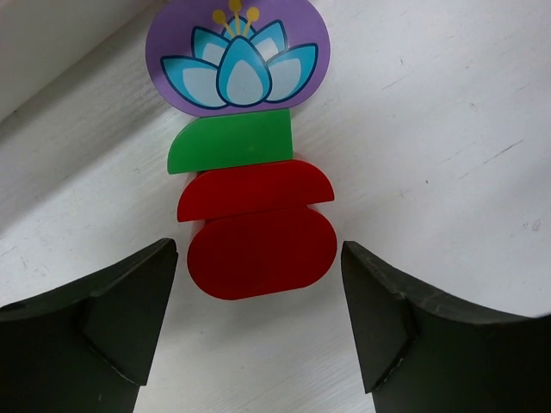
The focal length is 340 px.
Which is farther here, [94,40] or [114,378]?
[94,40]

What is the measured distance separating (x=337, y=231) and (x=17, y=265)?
6.23 inches

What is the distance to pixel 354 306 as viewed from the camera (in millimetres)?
127

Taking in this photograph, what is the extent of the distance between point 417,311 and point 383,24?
0.13m

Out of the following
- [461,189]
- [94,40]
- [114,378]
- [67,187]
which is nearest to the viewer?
[114,378]

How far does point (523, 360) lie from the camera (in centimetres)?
4.6

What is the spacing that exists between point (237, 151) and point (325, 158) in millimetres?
55

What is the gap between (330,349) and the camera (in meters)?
0.21

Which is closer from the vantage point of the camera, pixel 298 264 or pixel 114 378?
pixel 114 378

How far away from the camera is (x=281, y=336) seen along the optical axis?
0.649 feet

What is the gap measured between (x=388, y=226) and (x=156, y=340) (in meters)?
0.13

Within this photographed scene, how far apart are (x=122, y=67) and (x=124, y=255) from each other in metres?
0.09

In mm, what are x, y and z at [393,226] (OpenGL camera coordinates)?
(68, -9, -183)

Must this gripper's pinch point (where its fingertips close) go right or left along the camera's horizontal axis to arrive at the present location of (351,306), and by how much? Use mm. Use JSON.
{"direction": "right", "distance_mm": 37}

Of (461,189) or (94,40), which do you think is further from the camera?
(461,189)

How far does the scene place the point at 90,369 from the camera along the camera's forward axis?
0.267 feet

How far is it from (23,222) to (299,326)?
151 mm

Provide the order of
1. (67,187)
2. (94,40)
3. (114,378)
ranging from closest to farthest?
(114,378), (94,40), (67,187)

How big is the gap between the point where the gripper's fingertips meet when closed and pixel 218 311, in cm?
5.7

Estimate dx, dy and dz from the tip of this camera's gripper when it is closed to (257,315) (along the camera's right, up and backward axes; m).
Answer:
(-0.001, -0.043, -0.040)

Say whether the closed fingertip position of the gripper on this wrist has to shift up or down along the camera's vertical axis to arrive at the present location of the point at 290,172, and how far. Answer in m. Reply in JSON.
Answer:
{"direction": "up", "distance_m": 0.031}

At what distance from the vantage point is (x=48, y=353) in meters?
0.07

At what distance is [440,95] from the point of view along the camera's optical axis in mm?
162

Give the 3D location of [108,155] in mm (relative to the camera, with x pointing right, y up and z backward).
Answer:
(-71, 24, -149)

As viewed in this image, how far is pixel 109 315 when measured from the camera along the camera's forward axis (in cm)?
9.1

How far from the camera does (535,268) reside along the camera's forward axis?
20.9cm

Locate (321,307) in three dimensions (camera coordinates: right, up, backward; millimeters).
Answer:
(30, -56, -195)
